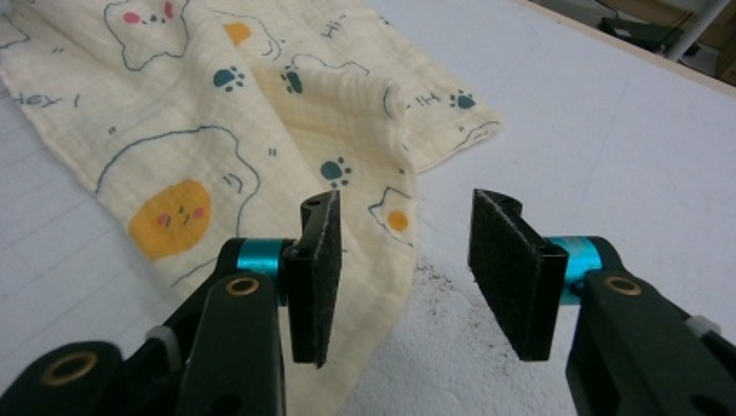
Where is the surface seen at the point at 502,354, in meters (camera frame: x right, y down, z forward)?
(0.051, 0.055, 0.141)

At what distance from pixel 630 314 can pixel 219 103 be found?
0.581 feet

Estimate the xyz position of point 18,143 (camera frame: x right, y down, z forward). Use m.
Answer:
(-0.157, -0.029, 0.168)

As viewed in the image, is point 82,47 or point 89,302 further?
point 82,47

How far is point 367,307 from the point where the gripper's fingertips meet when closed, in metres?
0.046

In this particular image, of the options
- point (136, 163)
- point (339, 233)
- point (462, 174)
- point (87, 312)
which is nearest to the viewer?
point (339, 233)

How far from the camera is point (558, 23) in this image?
0.322 meters

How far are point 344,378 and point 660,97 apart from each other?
29.6cm

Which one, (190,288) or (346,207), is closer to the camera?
(190,288)

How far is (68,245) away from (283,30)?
0.184 meters

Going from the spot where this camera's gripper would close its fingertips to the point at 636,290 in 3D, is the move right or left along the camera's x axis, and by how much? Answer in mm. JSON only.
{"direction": "right", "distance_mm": 38}

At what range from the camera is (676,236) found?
7.50 inches

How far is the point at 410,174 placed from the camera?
0.592 ft

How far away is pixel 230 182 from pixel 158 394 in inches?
4.65

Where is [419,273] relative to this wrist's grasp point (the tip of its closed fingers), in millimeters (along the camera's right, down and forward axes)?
(13, 21, 44)

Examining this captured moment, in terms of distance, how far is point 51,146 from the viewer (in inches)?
6.66

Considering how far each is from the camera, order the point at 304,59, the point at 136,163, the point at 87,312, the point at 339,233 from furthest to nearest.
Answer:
the point at 304,59 → the point at 136,163 → the point at 87,312 → the point at 339,233

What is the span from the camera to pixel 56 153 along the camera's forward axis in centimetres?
16.7

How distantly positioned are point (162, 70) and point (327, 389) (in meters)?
0.190

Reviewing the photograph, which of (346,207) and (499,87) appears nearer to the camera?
(346,207)

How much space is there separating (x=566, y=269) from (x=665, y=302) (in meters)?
0.016

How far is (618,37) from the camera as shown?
1.743 metres

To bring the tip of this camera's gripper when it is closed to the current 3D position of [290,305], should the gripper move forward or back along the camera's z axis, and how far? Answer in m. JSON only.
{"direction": "back", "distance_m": 0.039}

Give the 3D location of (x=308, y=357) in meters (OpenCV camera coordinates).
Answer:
(-0.012, 0.030, 0.075)

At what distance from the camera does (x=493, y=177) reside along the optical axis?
0.197 metres

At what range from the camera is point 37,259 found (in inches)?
5.42

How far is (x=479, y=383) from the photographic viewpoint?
13.3 cm
